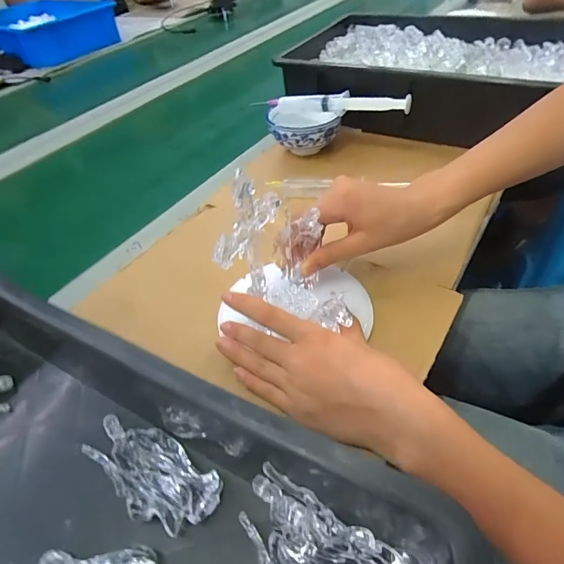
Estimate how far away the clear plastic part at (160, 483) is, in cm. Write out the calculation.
Edges: (102, 421), (215, 510)
Actual span: about 9.0 cm
Apparent span = sqrt((215 - 102)^2 + (510 - 421)^2) = 144 px
Focal length: about 400 px
Depth = focal length * actual span / apparent span = 400 * 9.0 / 144 = 25.0 cm
